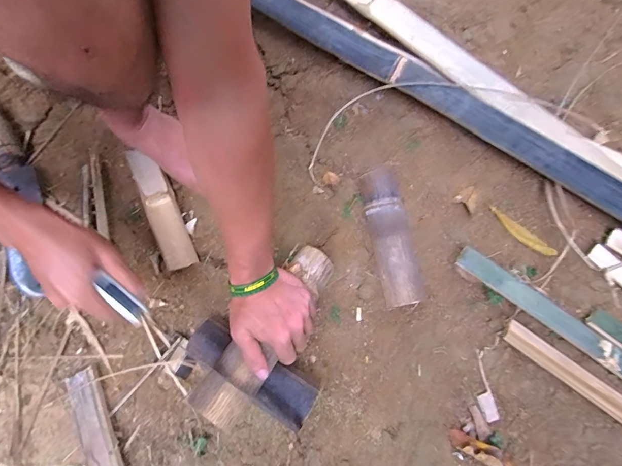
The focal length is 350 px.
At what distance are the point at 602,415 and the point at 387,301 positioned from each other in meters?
0.320

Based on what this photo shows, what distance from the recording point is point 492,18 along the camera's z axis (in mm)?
626

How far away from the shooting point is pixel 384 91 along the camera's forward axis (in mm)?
595

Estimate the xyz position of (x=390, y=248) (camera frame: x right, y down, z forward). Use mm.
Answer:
(116, 23, 508)

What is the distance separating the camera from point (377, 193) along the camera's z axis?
53.2 cm

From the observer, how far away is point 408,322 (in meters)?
0.513

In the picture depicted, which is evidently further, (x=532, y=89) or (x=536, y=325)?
(x=532, y=89)

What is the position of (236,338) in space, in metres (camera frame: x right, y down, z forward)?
(-0.087, 0.124, 0.406)

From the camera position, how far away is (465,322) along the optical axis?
51.3 cm

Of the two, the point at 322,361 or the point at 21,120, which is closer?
the point at 322,361

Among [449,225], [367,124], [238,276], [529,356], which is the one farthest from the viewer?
[367,124]

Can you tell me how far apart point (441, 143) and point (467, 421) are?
420mm

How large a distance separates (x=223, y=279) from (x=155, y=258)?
112mm

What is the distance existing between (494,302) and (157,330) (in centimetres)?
49.8

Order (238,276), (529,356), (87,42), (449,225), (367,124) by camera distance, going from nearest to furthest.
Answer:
(87,42)
(238,276)
(529,356)
(449,225)
(367,124)

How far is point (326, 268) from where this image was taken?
0.503 meters

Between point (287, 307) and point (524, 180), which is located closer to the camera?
point (287, 307)

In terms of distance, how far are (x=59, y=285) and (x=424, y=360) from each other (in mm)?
460

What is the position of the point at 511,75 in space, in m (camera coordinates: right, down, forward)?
(0.339, -0.266, 0.589)

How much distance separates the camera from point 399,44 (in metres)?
0.588

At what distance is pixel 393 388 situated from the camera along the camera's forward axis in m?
0.480

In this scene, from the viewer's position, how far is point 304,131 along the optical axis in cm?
59.5

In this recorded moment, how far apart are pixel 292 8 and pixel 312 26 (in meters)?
0.046
